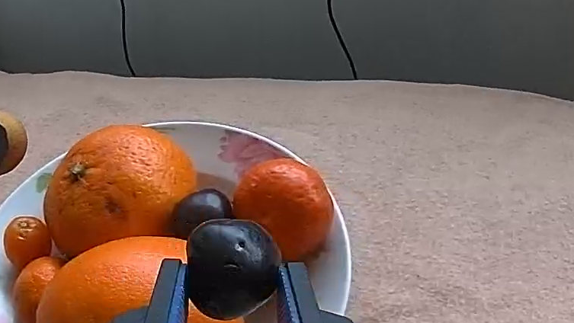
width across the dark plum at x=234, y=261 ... 23 millimeters
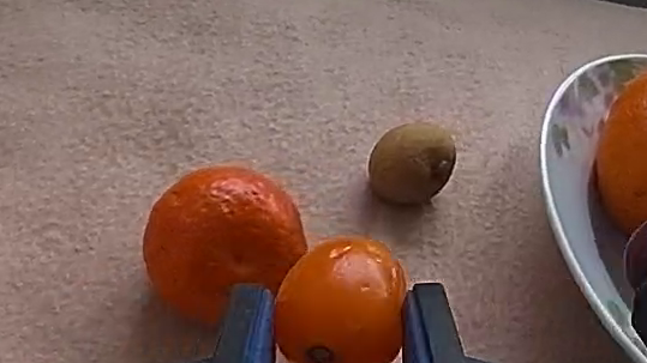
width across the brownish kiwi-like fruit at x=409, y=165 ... 27 millimeters
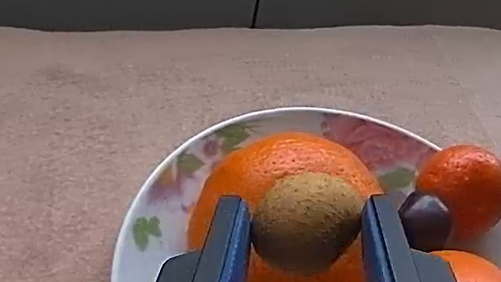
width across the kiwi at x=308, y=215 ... 22 millimeters
